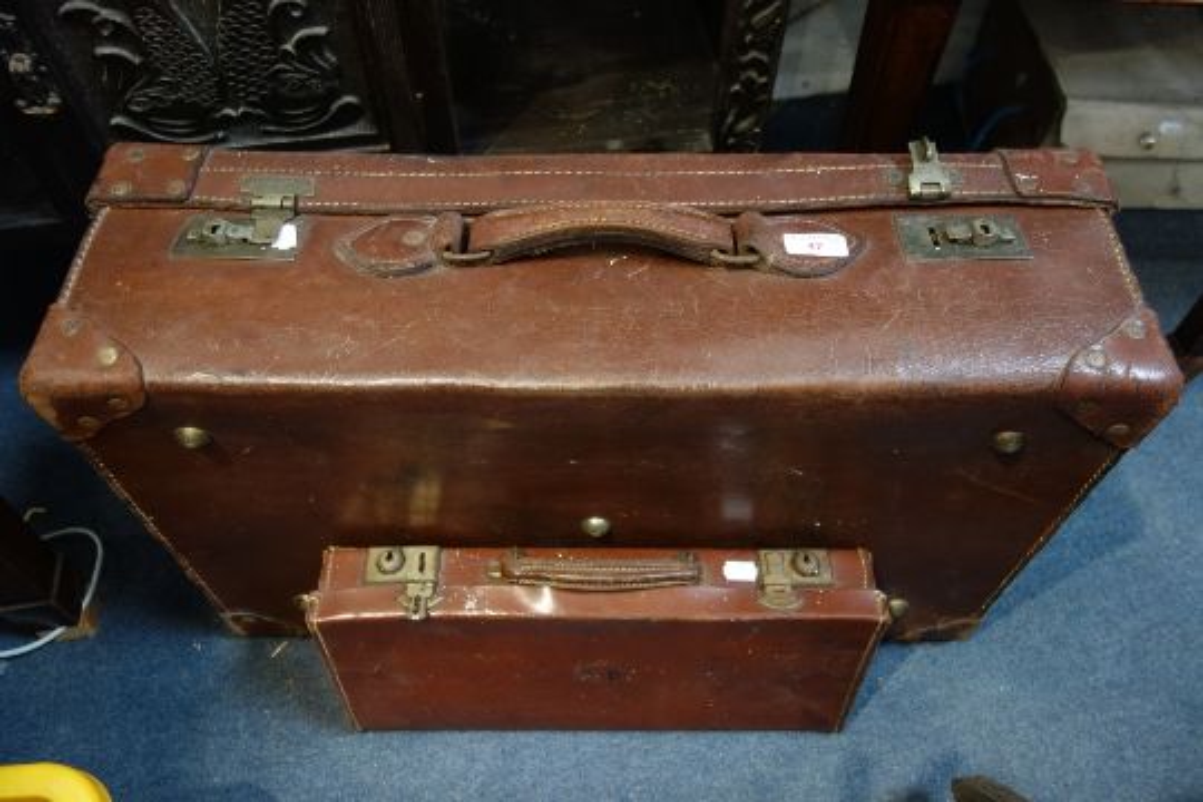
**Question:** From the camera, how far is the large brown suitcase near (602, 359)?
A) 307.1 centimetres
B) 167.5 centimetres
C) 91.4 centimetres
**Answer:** C) 91.4 centimetres

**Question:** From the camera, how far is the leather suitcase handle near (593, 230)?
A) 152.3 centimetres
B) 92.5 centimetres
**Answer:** B) 92.5 centimetres

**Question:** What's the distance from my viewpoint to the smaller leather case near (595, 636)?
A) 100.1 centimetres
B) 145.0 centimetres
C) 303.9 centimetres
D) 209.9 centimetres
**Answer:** A) 100.1 centimetres

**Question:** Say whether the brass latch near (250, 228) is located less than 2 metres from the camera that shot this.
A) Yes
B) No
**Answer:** A) Yes

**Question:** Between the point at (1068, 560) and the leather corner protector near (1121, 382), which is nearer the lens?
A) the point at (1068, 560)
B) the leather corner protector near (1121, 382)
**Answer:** B) the leather corner protector near (1121, 382)

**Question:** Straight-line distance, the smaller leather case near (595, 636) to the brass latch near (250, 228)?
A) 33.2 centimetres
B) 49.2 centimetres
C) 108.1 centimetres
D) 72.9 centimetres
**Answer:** A) 33.2 centimetres

